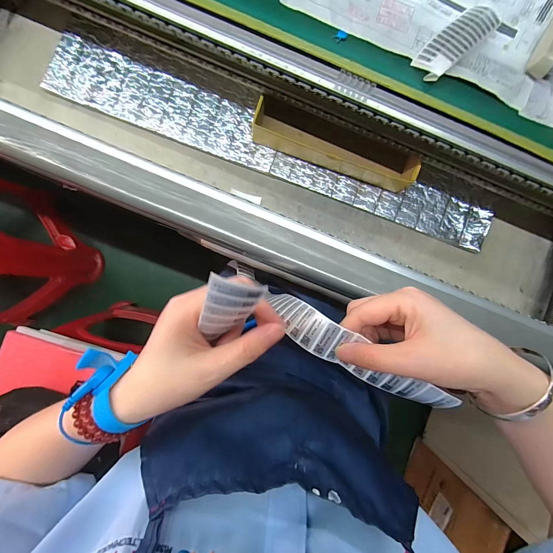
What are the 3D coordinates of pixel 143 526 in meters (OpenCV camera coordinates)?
(-0.083, 0.155, 0.180)

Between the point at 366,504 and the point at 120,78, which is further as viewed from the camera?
the point at 120,78

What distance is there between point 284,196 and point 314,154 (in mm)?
71

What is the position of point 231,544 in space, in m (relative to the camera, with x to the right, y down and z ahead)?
(-0.030, 0.179, 0.194)

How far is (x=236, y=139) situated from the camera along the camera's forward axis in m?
0.41

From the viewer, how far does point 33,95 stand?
1.302 feet

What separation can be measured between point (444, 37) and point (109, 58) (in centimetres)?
41.5

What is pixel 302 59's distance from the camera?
0.31 metres

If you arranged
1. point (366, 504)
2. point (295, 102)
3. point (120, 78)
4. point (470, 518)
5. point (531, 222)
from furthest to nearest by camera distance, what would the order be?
point (470, 518) → point (531, 222) → point (120, 78) → point (295, 102) → point (366, 504)

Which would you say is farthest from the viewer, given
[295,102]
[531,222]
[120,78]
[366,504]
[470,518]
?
[470,518]

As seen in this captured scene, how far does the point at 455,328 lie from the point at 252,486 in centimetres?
16.5

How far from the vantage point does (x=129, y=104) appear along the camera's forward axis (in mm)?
398

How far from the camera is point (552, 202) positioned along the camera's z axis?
1.139 feet

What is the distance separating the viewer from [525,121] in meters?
0.32

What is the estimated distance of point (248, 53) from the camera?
0.31 m

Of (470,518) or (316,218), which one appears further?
(470,518)

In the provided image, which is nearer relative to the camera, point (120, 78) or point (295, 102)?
point (295, 102)

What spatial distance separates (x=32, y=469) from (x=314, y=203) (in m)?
0.41

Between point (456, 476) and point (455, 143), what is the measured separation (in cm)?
95.2

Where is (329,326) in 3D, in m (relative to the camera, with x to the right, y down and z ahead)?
(0.040, 0.038, 0.220)

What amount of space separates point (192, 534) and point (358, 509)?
11.0 cm

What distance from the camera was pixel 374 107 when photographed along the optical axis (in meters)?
0.32

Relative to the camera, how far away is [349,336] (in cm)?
22.1
